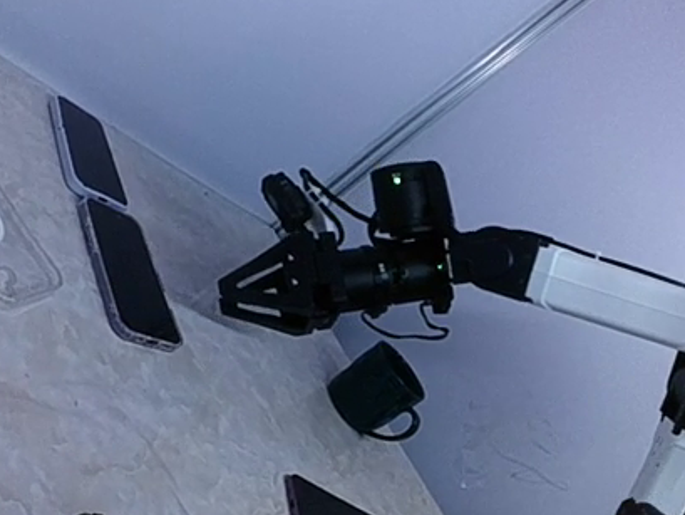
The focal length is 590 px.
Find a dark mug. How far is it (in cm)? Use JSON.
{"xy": [377, 390], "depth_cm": 68.0}
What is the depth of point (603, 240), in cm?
83.8
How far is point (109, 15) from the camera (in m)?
0.592
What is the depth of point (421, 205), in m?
0.518
